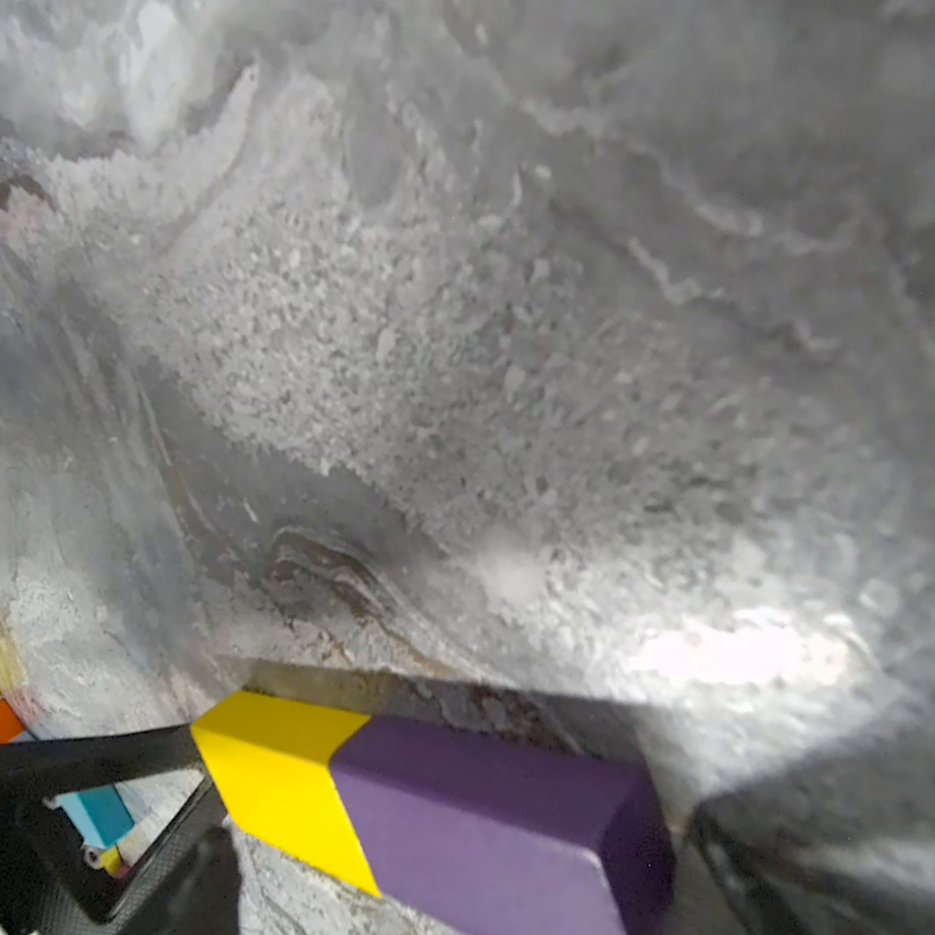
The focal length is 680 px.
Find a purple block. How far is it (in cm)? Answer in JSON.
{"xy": [519, 839], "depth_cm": 9.7}
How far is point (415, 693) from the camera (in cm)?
13.0
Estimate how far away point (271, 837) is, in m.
0.154
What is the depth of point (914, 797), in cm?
7.7
